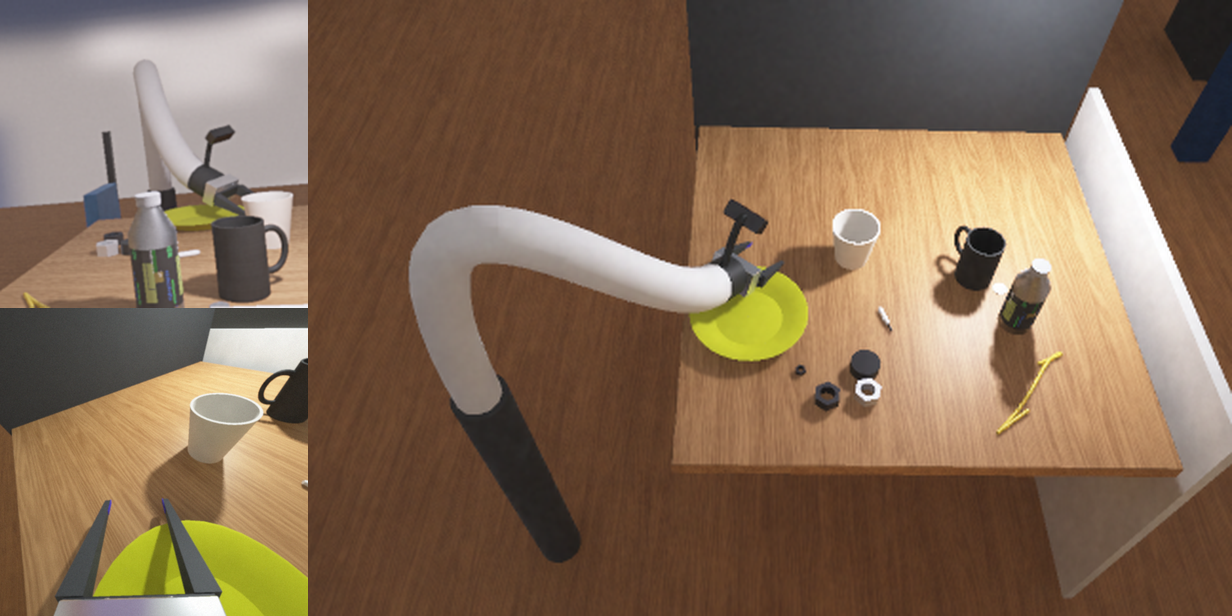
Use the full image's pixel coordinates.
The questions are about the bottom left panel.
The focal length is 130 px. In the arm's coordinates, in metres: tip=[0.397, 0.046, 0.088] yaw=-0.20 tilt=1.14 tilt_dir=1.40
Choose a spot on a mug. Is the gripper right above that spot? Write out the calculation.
Mug: pixel (291, 394)
Spot straight below the gripper: (137, 506)
Offset right in the image ≈ 0.302 m
Offset up in the image ≈ 0.178 m
Image right, in the arm's axes = (cos(yaw), sin(yaw)) = (cos(-0.20), sin(-0.20)) = (0.980, -0.199)
Image up, in the arm's axes = (-sin(yaw), cos(yaw)) = (0.199, 0.980)
Move = offset right × image right + offset up × image up = 0.302 × (0.980, -0.199) + 0.178 × (0.199, 0.980) = (0.331, 0.114) m
Goal = tip + move = (0.397, 0.046) + (0.331, 0.114) = (0.728, 0.160) m
Distance to move = √(0.331² + 0.114²) = 0.350 m
Lined up (within 0.02 m)? 0.350 ≥ 0.02, so no
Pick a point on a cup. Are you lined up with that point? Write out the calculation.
Cup: pixel (218, 434)
Spot straight below the gripper: (137, 506)
Offset right in the image ≈ 0.110 m
Offset up in the image ≈ 0.060 m
Image right, in the arm's axes = (cos(yaw), sin(yaw)) = (cos(-0.20), sin(-0.20)) = (0.980, -0.199)
Image up, in the arm's axes = (-sin(yaw), cos(yaw)) = (0.199, 0.980)
Move = offset right × image right + offset up × image up = 0.110 × (0.980, -0.199) + 0.060 × (0.199, 0.980) = (0.120, 0.037) m
Goal = tip + move = (0.397, 0.046) + (0.120, 0.037) = (0.517, 0.083) m
Distance to move = √(0.120² + 0.037²) = 0.126 m
Lined up (within 0.02 m)? 0.126 ≥ 0.02, so no
